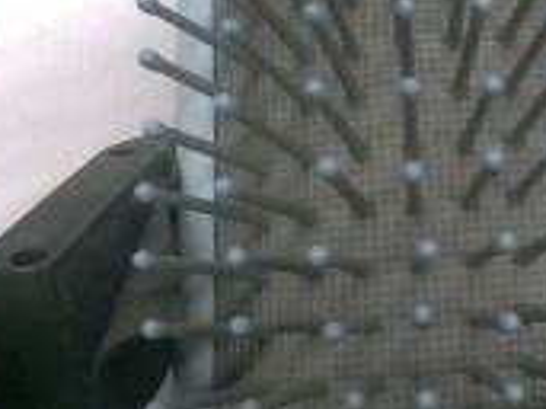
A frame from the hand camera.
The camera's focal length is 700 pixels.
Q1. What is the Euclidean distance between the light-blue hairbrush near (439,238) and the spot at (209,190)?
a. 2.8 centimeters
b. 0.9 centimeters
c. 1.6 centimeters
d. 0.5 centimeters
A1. a

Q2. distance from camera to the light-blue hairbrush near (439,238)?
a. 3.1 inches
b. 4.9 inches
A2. a

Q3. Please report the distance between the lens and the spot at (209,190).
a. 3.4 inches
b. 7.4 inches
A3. a

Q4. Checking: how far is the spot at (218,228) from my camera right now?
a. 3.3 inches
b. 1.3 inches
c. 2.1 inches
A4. a

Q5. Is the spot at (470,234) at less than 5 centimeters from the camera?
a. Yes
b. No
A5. b

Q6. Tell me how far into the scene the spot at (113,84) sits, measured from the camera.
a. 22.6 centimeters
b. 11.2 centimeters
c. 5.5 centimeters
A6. b

